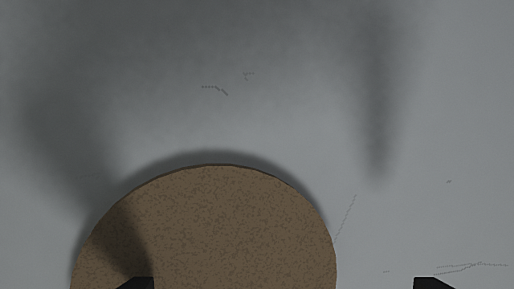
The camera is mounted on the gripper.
wrist-cam end effector alignment to the spot at pixel (179,63) = 35 mm to the left, 75 mm up.
the spot at pixel (179,63) depth along approach from the jaw tips = 9 mm.
the spot at pixel (513,284) left or right of hand = Right.
forward distance from the fingertips along the gripper's pointing direction to the spot at pixel (513,284) = 42 mm.
the spot at pixel (473,239) horizontal offset from tool tip = 88 mm to the right.
depth to the spot at pixel (473,239) = 153 mm.
